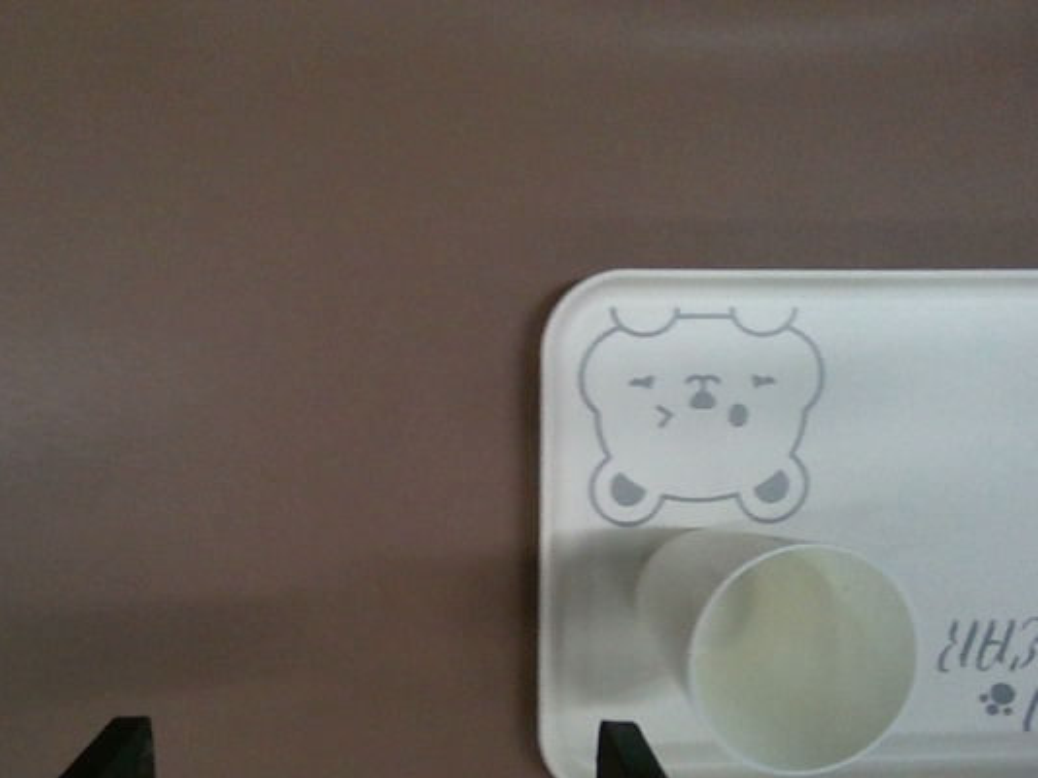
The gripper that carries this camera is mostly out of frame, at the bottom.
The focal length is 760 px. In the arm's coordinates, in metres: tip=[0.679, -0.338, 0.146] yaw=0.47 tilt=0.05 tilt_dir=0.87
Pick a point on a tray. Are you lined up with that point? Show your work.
Tray: at (871, 397)
Going straight down, the gripper lands at: (381, 599)
Offset right in the picture ≈ 0.210 m
Offset up in the picture ≈ 0.080 m
Picture right, in the arm's axes = (cos(yaw), sin(yaw)) = (cos(0.47), sin(0.47)) = (0.892, 0.453)
Picture up, in the arm's axes = (-sin(yaw), cos(yaw)) = (-0.453, 0.892)
Move = offset right * picture right + offset up * picture up = 0.210 * (0.892, 0.453) + 0.080 * (-0.453, 0.892) = (0.151, 0.166) m
New position = tip + move = (0.679, -0.338) + (0.151, 0.166) = (0.830, -0.172) m
Distance to move = sqrt(0.151^2 + 0.166^2) = 0.224 m
Lined up (within 0.02 m)? 0.224 >= 0.02, so no
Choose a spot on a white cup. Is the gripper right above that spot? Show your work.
White cup: at (786, 636)
Going straight down, the gripper lands at: (381, 599)
Offset right in the picture ≈ 0.174 m
Offset up in the picture ≈ -0.022 m
Picture right, in the arm's axes = (cos(yaw), sin(yaw)) = (cos(0.47), sin(0.47)) = (0.892, 0.453)
Picture up, in the arm's axes = (-sin(yaw), cos(yaw)) = (-0.453, 0.892)
Move = offset right * picture right + offset up * picture up = 0.174 * (0.892, 0.453) + (-0.022) * (-0.453, 0.892) = (0.165, 0.059) m
New position = tip + move = (0.679, -0.338) + (0.165, 0.059) = (0.844, -0.279) m
Distance to move = sqrt(0.165^2 + 0.059^2) = 0.175 m
Lined up (within 0.02 m)? 0.175 >= 0.02, so no
